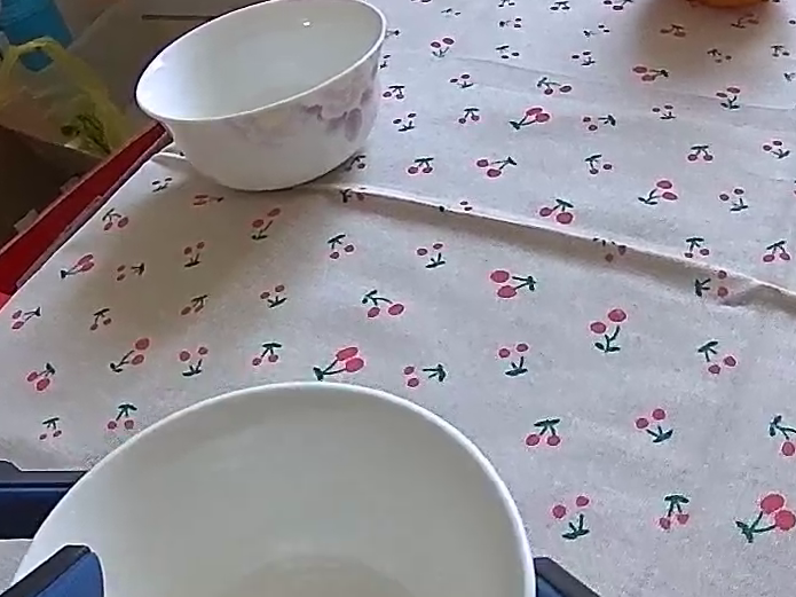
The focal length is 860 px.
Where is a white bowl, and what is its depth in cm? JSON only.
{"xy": [304, 112], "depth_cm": 32.3}
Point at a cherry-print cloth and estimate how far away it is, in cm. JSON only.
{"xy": [730, 283], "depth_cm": 26.7}
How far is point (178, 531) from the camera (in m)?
0.170
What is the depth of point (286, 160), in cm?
34.2
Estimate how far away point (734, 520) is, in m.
0.215
